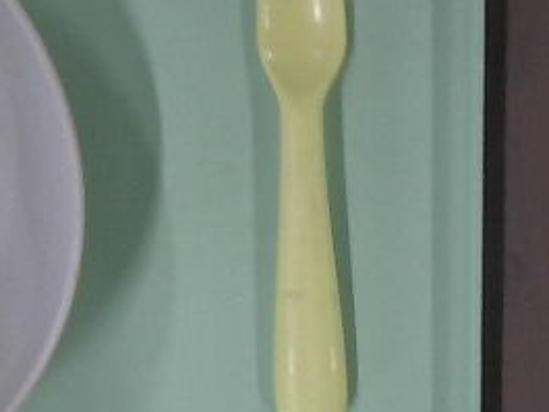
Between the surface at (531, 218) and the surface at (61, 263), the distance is 14 centimetres.
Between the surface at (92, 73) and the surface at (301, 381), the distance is 11 centimetres.
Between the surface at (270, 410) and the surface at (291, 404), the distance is 1 centimetre.
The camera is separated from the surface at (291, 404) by 30 centimetres.
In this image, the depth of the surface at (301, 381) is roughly 30 centimetres.
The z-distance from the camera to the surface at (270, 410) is 31 centimetres.
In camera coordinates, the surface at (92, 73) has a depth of 30 centimetres.
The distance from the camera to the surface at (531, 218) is 28 centimetres.
